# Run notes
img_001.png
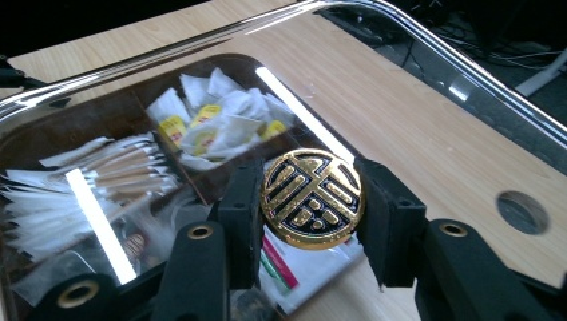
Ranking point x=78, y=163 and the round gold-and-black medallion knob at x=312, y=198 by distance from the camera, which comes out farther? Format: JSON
{"value": "point x=78, y=163"}
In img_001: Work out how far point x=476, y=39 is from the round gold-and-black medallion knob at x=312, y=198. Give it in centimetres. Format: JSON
{"value_cm": 214.1}
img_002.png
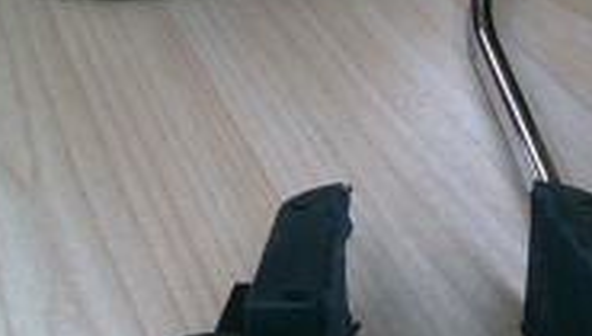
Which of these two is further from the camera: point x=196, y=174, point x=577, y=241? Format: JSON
{"value": "point x=196, y=174"}
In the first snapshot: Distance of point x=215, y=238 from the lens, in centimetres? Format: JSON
{"value_cm": 6.5}
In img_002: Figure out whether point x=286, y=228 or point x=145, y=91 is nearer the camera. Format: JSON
{"value": "point x=286, y=228"}
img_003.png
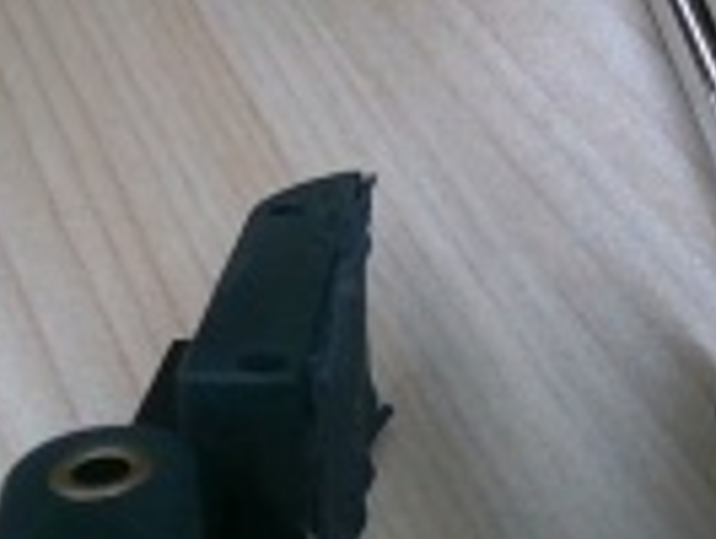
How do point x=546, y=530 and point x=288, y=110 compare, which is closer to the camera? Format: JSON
{"value": "point x=546, y=530"}
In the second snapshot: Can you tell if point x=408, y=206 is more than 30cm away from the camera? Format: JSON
{"value": false}
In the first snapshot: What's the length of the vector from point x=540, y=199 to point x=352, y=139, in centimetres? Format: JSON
{"value_cm": 20.5}
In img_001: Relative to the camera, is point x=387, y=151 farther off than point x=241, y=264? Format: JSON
{"value": true}
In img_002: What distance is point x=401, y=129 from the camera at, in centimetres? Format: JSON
{"value_cm": 12.9}
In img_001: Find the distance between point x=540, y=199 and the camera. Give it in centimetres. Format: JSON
{"value_cm": 30.4}
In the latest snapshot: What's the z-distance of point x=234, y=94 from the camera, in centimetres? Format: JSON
{"value_cm": 13.0}
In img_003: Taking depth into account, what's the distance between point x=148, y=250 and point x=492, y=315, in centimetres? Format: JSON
{"value_cm": 3.6}
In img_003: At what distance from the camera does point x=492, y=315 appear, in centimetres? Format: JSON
{"value_cm": 11.4}
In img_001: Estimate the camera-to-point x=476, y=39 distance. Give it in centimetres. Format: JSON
{"value_cm": 173.4}
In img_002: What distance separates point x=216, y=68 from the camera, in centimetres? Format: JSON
{"value_cm": 14.3}
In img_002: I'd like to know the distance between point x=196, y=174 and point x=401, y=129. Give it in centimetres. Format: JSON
{"value_cm": 3.8}
